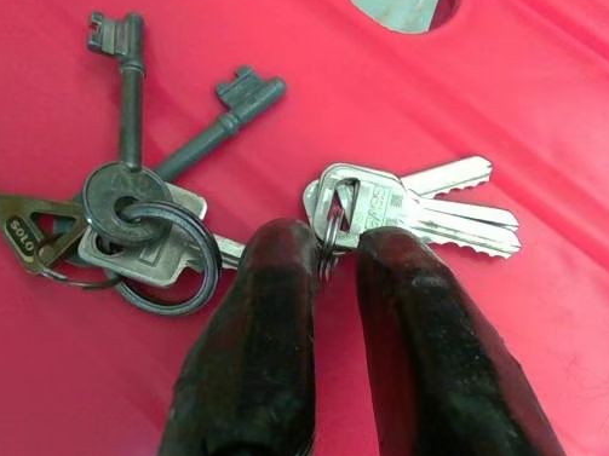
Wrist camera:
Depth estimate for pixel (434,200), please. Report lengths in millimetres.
117 millimetres
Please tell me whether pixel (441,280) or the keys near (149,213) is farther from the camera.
the keys near (149,213)
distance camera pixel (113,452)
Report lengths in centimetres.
10.3 centimetres
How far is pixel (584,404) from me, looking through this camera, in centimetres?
10.8 centimetres
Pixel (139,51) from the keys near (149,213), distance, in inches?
1.9 inches
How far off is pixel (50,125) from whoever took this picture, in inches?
4.8 inches
